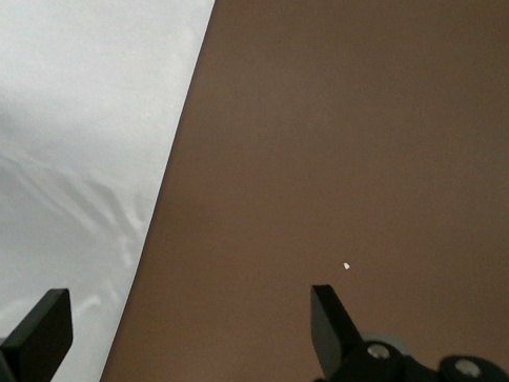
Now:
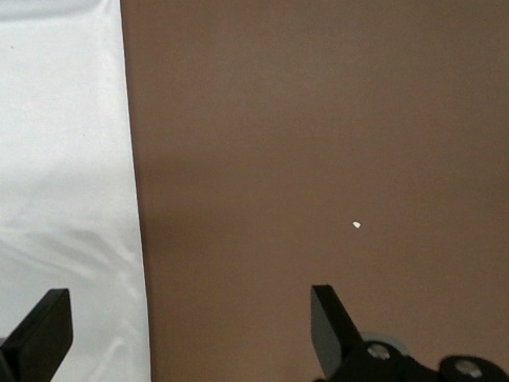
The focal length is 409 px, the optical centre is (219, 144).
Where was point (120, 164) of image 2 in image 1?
[161, 136]
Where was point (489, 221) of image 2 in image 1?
[455, 301]
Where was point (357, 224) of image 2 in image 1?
[346, 265]
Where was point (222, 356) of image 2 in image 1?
[185, 344]
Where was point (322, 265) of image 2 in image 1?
[304, 291]
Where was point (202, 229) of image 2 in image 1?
[212, 223]
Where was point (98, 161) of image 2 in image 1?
[141, 125]
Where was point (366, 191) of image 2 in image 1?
[366, 239]
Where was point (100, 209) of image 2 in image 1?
[126, 171]
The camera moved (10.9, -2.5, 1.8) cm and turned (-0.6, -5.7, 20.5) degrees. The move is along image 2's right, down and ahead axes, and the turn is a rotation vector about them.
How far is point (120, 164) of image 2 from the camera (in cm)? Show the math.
In image 1: (161, 136)
Lens distortion: small
With the camera's turn undone = (161, 136) rotated by (0.6, 5.7, -20.5) degrees = (201, 145)
Shift in x = 201 - 120 = 81 px
Pixels from centre = 201 - 219 = -18 px
Depth = (focal length · move right - pixels from centre · move ahead) / shift = (409 · 10.9 - (-18) · 1.8) / 81 = (4458.1 - (-32.4)) / 81 = 4490.5 / 81 = 55.4 cm
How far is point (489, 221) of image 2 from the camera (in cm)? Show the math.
In image 1: (455, 301)
Lens distortion: small
With the camera's turn undone = (455, 301) rotated by (0.6, 5.7, -20.5) degrees = (555, 201)
Shift in x = 555 - 489 = 66 px
Pixels from centre = 555 - 219 = 336 px
Depth = (focal length · move right - pixels from centre · move ahead) / shift = (409 · 10.9 - 336 · 1.8) / 66 = (4458.1 - 604.8) / 66 = 3853.3 / 66 = 58.4 cm
